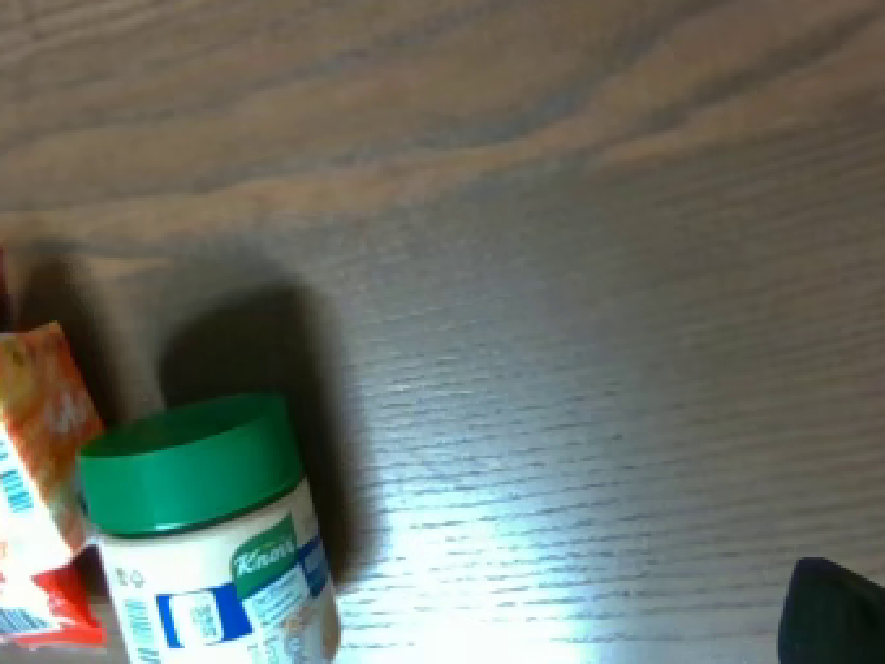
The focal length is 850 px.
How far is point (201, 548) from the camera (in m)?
0.230
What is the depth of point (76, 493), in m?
0.277
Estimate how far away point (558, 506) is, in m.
0.266
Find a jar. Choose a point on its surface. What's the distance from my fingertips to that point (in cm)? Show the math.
Where the fingertips would meet: at (331, 653), depth ≈ 9.5 cm
Jar: at (193, 477), depth ≈ 23.1 cm
Forward = object depth - fingertip depth = 23.1 - 9.5 = 13.6 cm
Right of the fingertips ≈ -3.8 cm
Down from the fingertips ≈ 0.2 cm
Straight-line distance = √(forward² + right² + down²) = √(13.6² + (-3.8)² + 0.2²) = 14.1 cm
